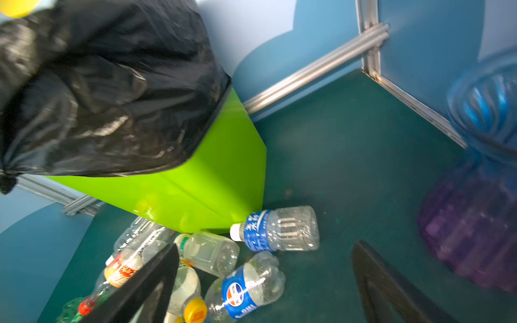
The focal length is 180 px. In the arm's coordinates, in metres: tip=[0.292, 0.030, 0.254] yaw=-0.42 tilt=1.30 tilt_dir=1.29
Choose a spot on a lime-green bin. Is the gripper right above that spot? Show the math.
Lime-green bin: pixel (203, 195)
Where the gripper would land: (340, 309)
Offset right in the image: about -0.146 m
Offset up in the image: about 0.126 m
Image right, in the arm's axes = (cos(yaw), sin(yaw)) = (cos(-0.42), sin(-0.42)) = (0.913, -0.408)
Image up, in the arm's axes = (-sin(yaw), cos(yaw)) = (0.408, 0.913)
Move = offset right * image right + offset up * image up = -0.146 * (0.913, -0.408) + 0.126 * (0.408, 0.913) = (-0.082, 0.175) m
Goal = tip + move = (0.292, 0.030) + (-0.082, 0.175) = (0.210, 0.205) m
Length of the move = sqrt((-0.082)^2 + 0.175^2) = 0.193 m
Lined up (within 0.02 m)? 0.193 >= 0.02, so no
